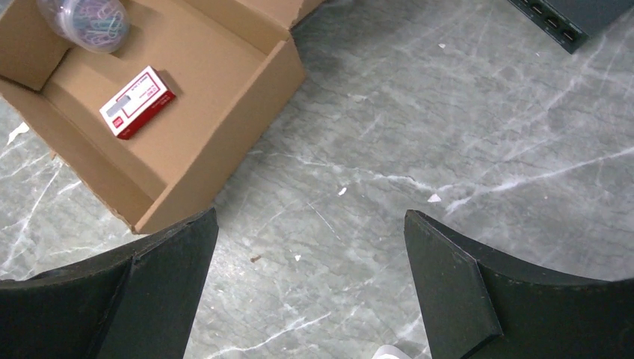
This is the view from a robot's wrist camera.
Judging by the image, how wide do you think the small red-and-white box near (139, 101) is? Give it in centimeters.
3.9 centimeters
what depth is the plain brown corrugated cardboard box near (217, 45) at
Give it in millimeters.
325 millimeters
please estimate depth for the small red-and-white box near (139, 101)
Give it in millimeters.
312 millimeters
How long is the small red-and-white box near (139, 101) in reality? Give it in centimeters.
6.8 centimeters
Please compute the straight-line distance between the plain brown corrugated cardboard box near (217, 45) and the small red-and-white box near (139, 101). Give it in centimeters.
9.4 centimeters
